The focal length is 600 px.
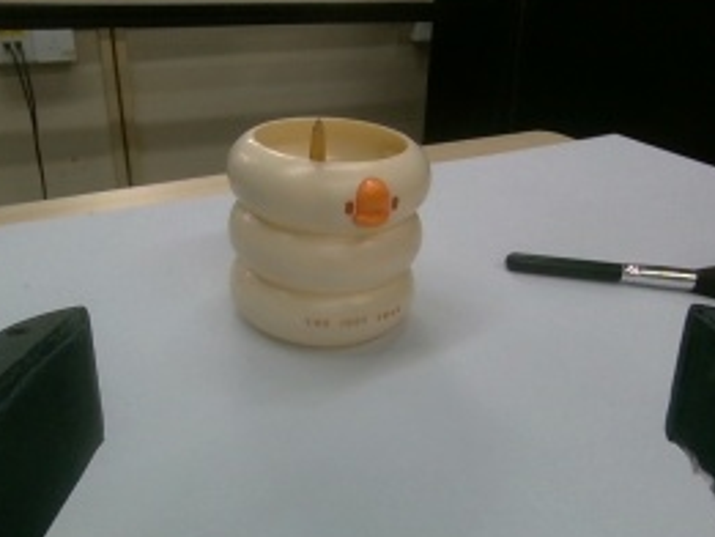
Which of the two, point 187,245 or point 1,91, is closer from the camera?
point 187,245

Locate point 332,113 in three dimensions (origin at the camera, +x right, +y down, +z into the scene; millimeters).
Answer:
(-77, -466, 1806)

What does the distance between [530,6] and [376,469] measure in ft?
4.806

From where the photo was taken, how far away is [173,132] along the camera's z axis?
60.56 inches

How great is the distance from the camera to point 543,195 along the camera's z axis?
53.6 centimetres

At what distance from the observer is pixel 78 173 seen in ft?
4.679

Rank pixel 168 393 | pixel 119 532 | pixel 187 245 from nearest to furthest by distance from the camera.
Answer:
pixel 119 532, pixel 168 393, pixel 187 245

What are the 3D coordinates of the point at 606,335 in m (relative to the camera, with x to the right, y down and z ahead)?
(0.141, 0.038, 0.344)

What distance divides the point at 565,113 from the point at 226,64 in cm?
85.6

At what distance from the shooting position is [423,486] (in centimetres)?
23.6

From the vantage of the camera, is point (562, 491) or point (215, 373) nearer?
point (562, 491)

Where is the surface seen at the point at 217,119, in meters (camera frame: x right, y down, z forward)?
(-0.379, -0.402, 1.596)

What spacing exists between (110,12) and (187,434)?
97.4 cm

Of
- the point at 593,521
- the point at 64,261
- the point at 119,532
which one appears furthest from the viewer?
the point at 64,261

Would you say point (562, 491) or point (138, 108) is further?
point (138, 108)

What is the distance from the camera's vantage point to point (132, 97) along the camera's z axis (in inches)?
56.63

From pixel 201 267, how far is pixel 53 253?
0.098m

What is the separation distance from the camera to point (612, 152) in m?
0.663

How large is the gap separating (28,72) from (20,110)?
0.281 ft

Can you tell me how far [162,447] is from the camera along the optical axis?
0.241 meters

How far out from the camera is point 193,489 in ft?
0.734

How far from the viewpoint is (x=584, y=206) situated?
51.7cm

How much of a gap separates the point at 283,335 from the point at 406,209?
0.290 ft
